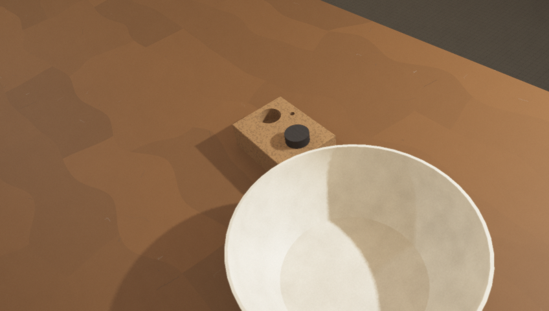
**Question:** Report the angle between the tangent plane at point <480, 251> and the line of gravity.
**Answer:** 13°.

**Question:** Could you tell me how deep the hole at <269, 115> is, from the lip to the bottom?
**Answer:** 14 millimetres.

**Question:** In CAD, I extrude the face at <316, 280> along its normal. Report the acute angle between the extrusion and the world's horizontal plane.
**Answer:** 90°.

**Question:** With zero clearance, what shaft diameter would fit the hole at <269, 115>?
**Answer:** 21 millimetres.

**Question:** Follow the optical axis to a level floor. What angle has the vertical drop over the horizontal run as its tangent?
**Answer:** 45°.

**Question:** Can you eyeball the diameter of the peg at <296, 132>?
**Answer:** 22 millimetres.

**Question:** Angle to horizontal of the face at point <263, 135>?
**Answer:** 0°.

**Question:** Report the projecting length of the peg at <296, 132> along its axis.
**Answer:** 9 millimetres.

